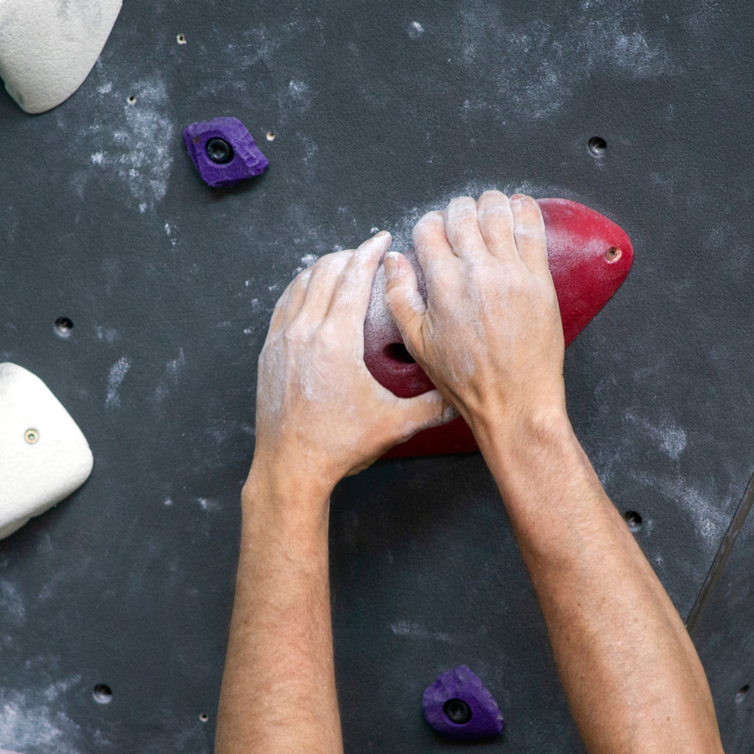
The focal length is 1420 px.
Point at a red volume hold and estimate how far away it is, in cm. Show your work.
Location: (575, 288)
Edges: (385, 455), (622, 228)
Size in pixels = √((622 - 385)² + (455 - 228)²) = 328 px
Actual size ≈ 19.5 cm
Depth = focal length × actual size / size in pixels = 1420 × 19.5 / 328 = 84.4 cm
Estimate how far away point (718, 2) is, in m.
0.85
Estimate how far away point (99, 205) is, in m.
0.92
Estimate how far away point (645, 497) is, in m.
0.90
